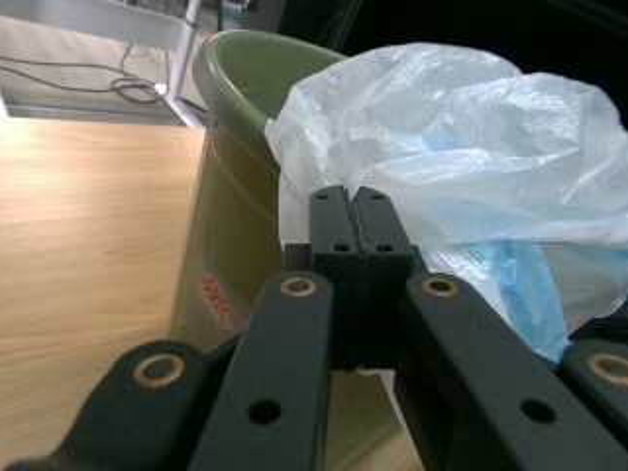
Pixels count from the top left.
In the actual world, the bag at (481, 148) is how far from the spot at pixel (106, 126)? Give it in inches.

Around 17.9 inches.

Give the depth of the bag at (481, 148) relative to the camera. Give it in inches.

The depth is 5.6 inches.

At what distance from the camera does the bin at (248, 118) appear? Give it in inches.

The bin at (248, 118) sits about 5.0 inches away.

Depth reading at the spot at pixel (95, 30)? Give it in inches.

65.5 inches from the camera.

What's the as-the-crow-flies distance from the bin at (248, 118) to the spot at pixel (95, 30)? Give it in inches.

Looks like 75.3 inches.

